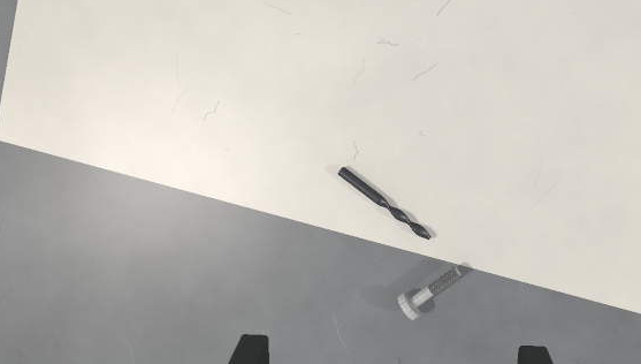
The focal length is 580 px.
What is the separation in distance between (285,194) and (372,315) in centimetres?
8.2

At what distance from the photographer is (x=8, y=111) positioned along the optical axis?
14.41 inches

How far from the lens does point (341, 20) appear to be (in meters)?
0.31

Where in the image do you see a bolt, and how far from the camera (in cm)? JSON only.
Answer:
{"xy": [426, 294], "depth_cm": 30.5}

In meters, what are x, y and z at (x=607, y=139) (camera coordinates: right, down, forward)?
(0.146, -0.021, 0.282)

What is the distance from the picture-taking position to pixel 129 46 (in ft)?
1.12

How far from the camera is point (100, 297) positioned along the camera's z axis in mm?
366

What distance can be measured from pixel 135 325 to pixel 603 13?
1.035 ft

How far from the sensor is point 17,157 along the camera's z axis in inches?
14.54

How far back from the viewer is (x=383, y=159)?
12.29 inches

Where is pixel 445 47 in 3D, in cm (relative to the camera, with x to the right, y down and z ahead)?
(6.6, -7.1, 29.7)

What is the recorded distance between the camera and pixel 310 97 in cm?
31.8

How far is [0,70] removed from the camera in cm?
36.6
